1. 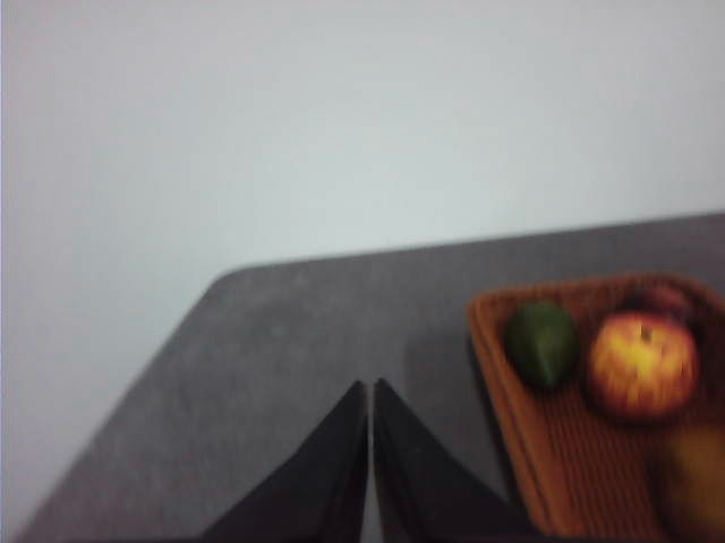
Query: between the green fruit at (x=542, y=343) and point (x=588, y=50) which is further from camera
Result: point (x=588, y=50)
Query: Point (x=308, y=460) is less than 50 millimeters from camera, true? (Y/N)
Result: N
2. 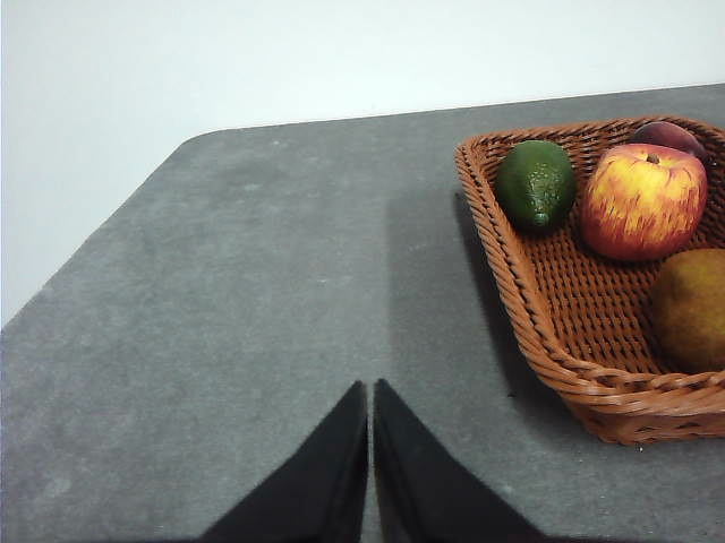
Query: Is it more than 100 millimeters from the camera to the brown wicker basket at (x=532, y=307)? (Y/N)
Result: Y
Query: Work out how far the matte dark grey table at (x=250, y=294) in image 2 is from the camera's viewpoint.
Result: 365 millimeters
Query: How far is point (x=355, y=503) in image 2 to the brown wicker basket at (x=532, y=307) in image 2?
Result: 154 millimeters
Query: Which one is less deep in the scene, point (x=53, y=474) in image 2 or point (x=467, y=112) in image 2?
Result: point (x=53, y=474) in image 2
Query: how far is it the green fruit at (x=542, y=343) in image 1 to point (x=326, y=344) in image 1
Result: 229 millimeters
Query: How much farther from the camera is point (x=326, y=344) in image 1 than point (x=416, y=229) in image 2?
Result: 111 millimeters
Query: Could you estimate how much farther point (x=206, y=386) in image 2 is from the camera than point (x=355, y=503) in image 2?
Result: 194 millimeters
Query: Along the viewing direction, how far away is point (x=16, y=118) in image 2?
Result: 695 millimeters
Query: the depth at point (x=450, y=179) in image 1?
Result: 708 millimeters
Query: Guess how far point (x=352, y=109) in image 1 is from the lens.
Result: 669 millimeters
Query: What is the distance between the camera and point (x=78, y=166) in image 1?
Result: 695 millimeters
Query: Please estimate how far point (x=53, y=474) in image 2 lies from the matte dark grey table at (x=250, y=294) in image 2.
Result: 157 millimeters
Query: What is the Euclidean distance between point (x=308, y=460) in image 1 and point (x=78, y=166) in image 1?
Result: 740 millimeters
